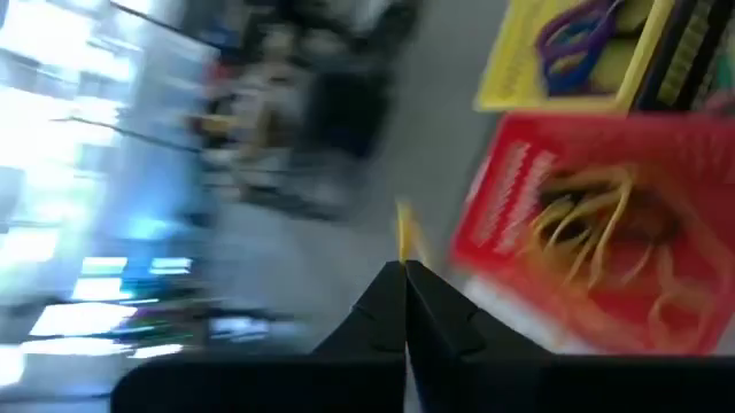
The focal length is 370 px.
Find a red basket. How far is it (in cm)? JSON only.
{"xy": [682, 147], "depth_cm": 17.8}
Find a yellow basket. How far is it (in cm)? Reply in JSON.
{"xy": [513, 87], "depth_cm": 28.7}
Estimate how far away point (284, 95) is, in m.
2.077
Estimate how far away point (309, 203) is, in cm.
223.0
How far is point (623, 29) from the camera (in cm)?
25.0
